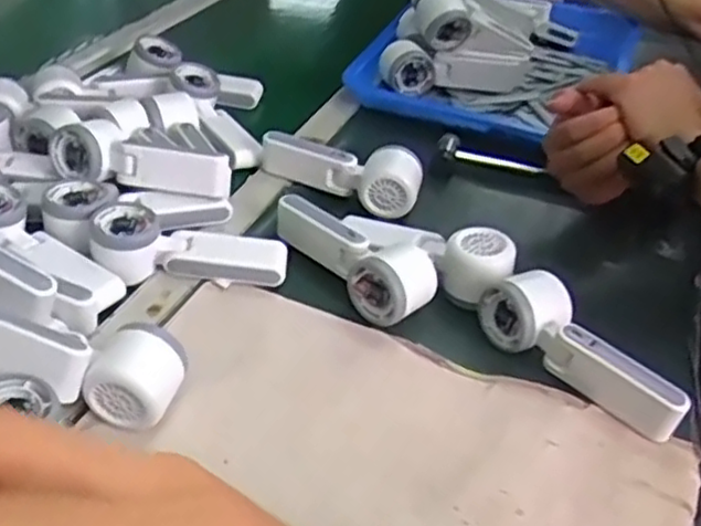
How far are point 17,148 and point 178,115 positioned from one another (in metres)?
0.170

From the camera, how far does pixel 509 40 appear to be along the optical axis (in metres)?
0.994

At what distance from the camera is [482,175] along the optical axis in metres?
0.853

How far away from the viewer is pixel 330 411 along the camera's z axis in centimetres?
54.5

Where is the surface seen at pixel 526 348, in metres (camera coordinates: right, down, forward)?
(0.140, 0.068, 0.611)

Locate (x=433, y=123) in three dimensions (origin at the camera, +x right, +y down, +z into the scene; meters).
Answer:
(0.097, -0.165, 0.897)

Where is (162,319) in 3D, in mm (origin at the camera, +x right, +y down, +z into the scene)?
(-155, 47, 614)

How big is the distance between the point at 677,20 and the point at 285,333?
32.59 inches

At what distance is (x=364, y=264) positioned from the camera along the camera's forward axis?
24.20 inches

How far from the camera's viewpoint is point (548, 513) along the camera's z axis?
0.509 meters

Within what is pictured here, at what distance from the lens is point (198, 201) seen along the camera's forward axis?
0.697 metres

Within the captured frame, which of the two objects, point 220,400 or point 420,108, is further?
point 420,108

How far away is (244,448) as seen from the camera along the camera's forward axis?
51.8 cm

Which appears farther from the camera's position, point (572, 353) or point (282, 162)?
point (282, 162)

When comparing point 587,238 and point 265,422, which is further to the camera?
point 587,238

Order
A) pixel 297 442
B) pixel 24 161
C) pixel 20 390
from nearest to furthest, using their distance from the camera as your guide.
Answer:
pixel 20 390
pixel 297 442
pixel 24 161

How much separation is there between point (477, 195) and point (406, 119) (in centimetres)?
13.6

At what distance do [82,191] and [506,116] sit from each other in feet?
1.681

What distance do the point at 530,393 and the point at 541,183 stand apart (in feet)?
1.068

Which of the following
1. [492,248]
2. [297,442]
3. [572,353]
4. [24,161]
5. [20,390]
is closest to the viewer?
[20,390]

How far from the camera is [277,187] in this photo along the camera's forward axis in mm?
783

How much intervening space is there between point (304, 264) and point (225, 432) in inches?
8.08

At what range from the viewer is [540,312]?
629 millimetres
